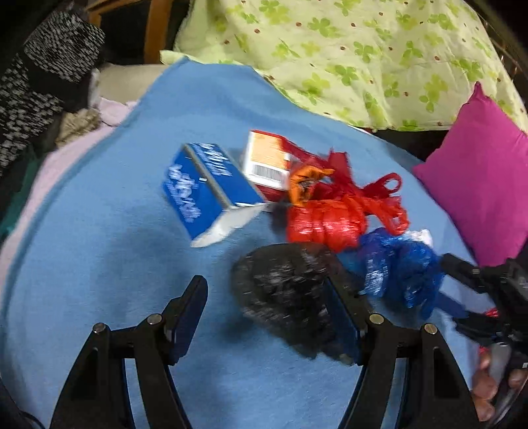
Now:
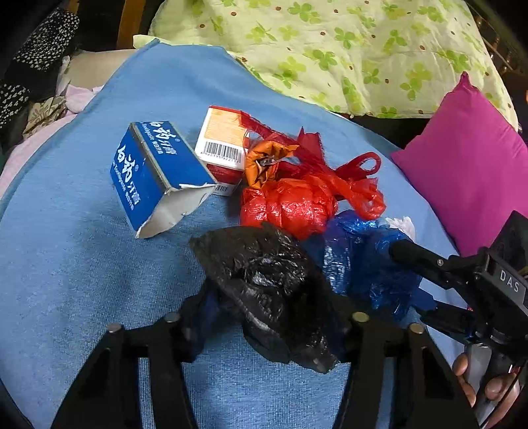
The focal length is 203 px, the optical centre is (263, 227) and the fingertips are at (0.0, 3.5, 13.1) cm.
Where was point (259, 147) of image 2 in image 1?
[301, 171]
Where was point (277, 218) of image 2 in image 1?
[320, 233]
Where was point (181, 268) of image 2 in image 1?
[230, 276]
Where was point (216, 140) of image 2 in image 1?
[261, 163]
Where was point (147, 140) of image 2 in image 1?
[201, 162]
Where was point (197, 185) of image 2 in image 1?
[251, 204]
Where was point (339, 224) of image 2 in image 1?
[375, 240]
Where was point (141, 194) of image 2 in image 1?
[201, 209]
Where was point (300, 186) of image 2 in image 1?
[340, 207]
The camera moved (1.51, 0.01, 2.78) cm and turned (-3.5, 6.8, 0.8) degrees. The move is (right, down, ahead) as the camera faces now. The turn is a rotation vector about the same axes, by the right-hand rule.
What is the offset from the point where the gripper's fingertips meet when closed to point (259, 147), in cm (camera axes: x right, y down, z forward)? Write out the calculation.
Same point in image 1: (301, 171)
Lens distortion: too large to triangulate
Depth by eye ≈ 14.3 cm
Right of the camera ≈ -0.3 cm
Down from the camera ≈ -6.0 cm
From the fingertips = (right, down, depth) - fingertips = (-0.3, -6.0, 14.3) - (0.0, 3.5, 13.1) = (-0.3, -9.5, 1.2) cm
If I closed now, would that point be between the fingertips? no
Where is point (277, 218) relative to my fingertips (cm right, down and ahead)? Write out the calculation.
Same point in image 1: (320, 233)
Lens distortion: too large to triangulate
Depth by eye ≈ 15.2 cm
Right of the camera = (x - centre x) × depth / focal length = (277 - 263) × 15.2 / 203 = 1.0 cm
Down from the camera = (y - centre y) × depth / focal length = (218 - 227) × 15.2 / 203 = -0.7 cm
From the fingertips = (right, down, depth) - fingertips = (1.0, -0.7, 15.2) - (0.0, 3.5, 13.1) = (1.0, -4.2, 2.1) cm
If I closed now, would that point be between the fingertips? no
